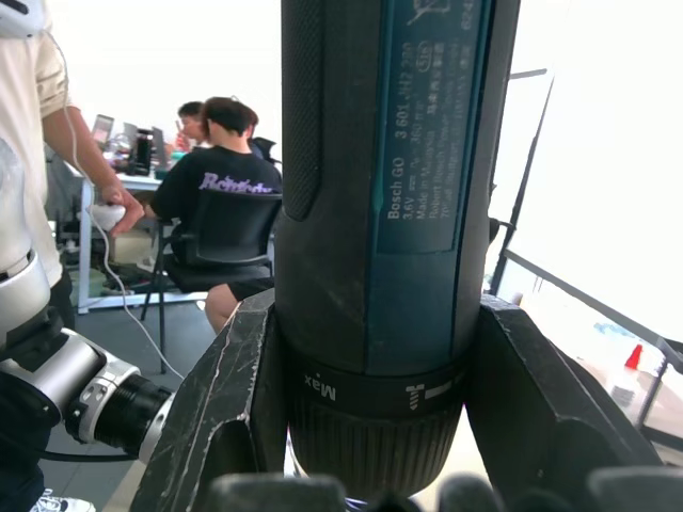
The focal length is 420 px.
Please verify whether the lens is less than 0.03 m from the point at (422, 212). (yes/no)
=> No
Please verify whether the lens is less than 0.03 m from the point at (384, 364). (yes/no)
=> No
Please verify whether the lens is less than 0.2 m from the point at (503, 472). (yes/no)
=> Yes
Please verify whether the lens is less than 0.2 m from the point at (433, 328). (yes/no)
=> Yes
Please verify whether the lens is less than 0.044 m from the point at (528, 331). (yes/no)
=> No
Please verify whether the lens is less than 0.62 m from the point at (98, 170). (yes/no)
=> No
